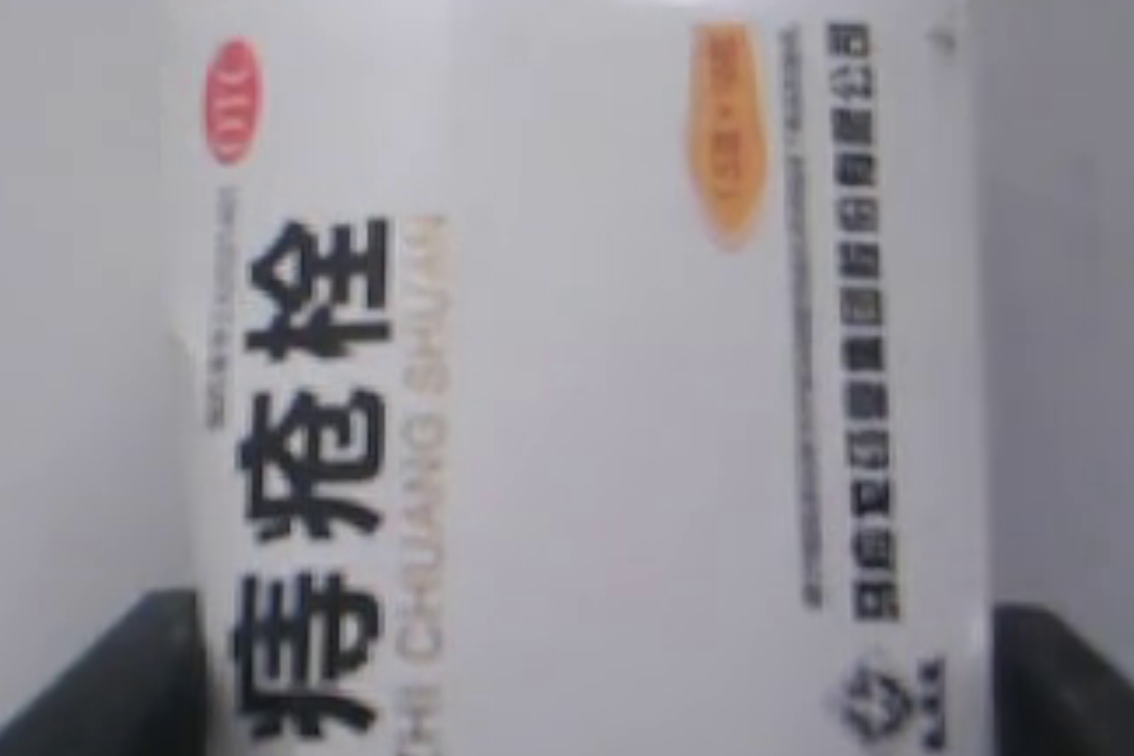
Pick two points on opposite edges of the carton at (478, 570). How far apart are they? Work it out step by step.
True size ≈ 4.7 cm
Edge pixels: (198, 580), (989, 553)
Apparent size = √((989 − 198)² + (580 − 553)²) = 791 px
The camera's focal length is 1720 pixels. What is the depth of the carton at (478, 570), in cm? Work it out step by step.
Depth = focal length × true size / apparent size = 1720 × 4.7 / 791 = 10.2 cm
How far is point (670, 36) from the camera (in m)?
0.108
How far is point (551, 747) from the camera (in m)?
0.100
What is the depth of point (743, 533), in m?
0.102
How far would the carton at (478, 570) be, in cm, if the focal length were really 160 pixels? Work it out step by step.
Depth = focal length × true size / apparent size = 160 × 4.7 / 791 = 1.0 cm
